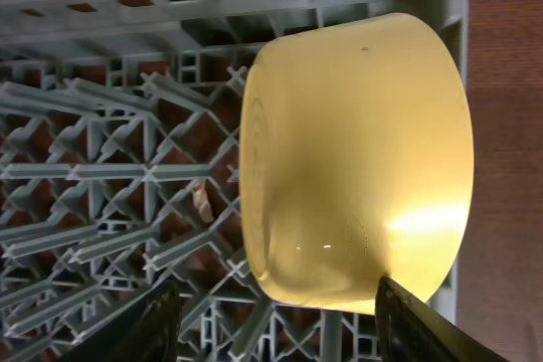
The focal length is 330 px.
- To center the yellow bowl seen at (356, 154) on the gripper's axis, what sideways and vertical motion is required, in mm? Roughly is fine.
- Aligning the claw with the yellow bowl seen at (356, 154) in the tool frame takes 23 millimeters right and 37 millimeters up.
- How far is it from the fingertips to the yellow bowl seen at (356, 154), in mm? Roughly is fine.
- The distance from the fingertips to the yellow bowl is 48 millimeters.
